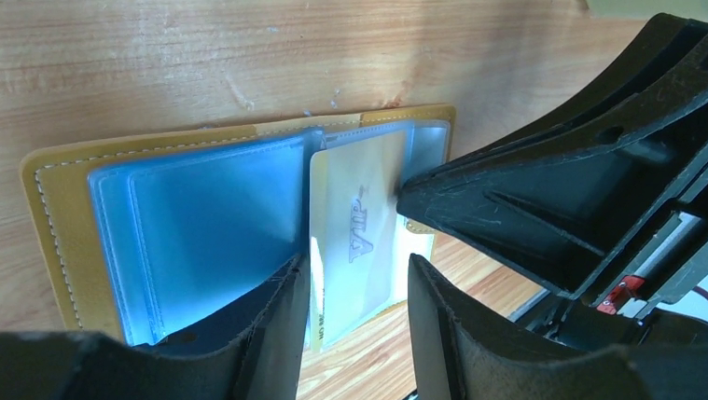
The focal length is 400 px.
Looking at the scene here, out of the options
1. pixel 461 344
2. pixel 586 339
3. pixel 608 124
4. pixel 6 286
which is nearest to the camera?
pixel 461 344

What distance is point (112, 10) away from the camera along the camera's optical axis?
0.095 m

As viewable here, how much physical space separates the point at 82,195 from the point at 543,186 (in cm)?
14.8

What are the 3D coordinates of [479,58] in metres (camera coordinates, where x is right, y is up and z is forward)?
(0.058, 0.066, 0.187)

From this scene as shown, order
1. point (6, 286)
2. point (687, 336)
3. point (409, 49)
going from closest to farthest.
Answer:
point (6, 286) → point (409, 49) → point (687, 336)

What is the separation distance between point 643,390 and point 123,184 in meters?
0.114

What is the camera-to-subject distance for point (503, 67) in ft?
0.659

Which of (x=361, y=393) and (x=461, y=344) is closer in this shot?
(x=461, y=344)

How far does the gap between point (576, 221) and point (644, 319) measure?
302mm

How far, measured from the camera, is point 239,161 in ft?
0.407

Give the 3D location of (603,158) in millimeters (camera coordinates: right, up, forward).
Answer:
(87, 15, 138)

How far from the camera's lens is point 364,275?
175 mm

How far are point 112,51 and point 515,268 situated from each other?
0.502ft

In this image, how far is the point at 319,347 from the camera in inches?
6.78

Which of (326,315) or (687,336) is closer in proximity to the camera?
(326,315)

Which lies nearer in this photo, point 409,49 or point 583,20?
point 409,49

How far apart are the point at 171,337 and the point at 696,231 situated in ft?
0.526

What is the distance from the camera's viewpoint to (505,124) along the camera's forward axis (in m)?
0.222

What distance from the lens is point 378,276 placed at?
0.183m

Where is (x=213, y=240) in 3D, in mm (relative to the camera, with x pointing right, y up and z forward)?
(-44, -13, 126)

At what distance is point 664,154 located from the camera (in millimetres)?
127

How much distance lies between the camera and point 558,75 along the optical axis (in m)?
0.241

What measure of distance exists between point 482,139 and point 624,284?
0.098 meters
